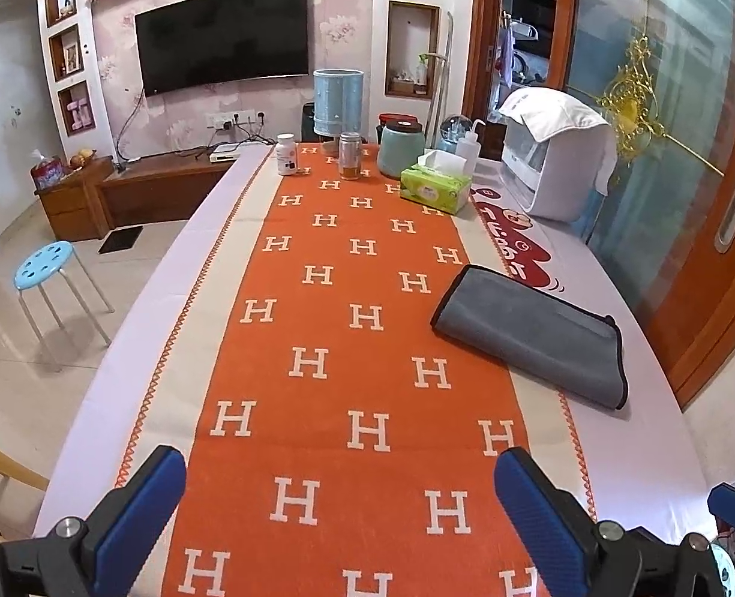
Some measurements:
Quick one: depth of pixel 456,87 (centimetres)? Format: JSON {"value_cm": 186.0}
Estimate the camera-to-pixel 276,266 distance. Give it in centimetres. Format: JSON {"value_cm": 58.0}
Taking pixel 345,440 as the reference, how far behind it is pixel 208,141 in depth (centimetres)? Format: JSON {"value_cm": 181.4}
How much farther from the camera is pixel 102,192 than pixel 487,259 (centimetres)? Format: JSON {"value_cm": 129.4}
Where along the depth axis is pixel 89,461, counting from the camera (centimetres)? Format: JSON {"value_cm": 29.7}
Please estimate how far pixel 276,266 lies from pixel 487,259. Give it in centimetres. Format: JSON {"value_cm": 36.7}
